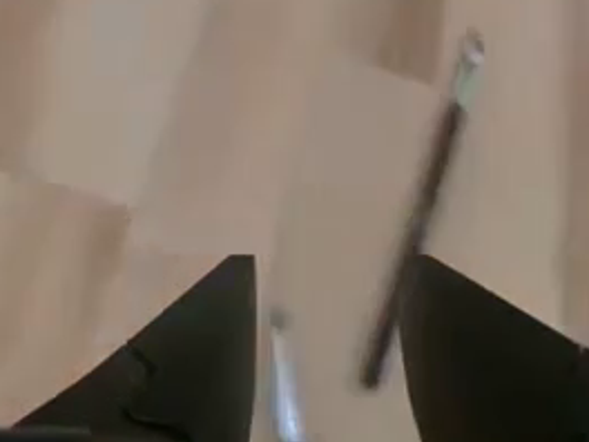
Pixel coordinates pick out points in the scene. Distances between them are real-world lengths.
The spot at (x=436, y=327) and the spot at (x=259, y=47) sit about 175 mm from each other.
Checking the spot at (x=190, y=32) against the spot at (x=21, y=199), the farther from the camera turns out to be the spot at (x=190, y=32).
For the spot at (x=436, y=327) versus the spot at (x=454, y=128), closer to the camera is the spot at (x=436, y=327).
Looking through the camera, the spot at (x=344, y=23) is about 261 mm away.
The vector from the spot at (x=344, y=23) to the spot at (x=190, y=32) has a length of 57 mm.
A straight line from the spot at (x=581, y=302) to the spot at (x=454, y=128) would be 71 mm long.
